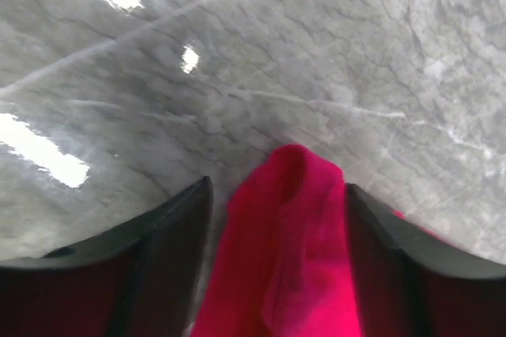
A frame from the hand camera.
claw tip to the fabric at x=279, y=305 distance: 2in
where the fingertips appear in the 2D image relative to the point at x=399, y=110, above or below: below
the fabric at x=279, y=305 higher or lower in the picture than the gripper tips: lower
